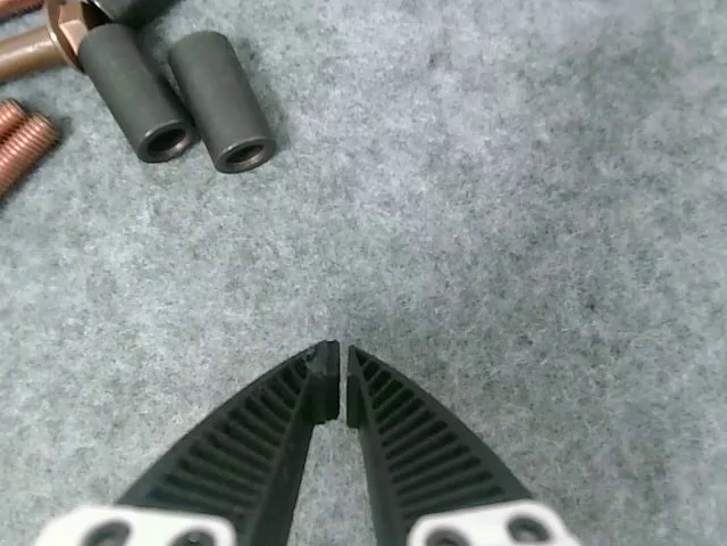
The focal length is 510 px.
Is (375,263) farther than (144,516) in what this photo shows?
Yes

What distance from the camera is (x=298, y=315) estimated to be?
142mm

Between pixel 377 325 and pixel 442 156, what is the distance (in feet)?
0.168

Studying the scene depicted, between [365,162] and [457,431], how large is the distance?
0.265 ft

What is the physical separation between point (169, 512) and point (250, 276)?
0.244 ft

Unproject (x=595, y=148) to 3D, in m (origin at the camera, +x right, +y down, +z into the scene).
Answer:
(0.062, -0.035, 0.144)

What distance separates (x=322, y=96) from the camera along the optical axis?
0.489ft

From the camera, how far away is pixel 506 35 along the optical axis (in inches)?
5.85

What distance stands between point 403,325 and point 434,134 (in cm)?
5.5

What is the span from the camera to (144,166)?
149 millimetres

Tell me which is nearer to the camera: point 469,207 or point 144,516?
point 144,516

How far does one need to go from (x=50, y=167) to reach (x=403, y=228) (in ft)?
0.342

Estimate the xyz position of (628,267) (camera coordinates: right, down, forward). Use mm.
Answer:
(69, -1, 140)

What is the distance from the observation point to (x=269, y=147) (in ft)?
0.456

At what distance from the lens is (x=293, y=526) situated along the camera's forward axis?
136 mm

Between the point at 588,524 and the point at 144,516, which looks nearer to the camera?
the point at 144,516

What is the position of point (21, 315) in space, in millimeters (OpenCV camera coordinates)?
(-100, 12, 145)

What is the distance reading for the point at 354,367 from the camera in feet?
0.393

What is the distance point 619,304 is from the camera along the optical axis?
139 mm

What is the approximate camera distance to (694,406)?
13.5 centimetres

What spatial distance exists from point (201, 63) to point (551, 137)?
0.097m
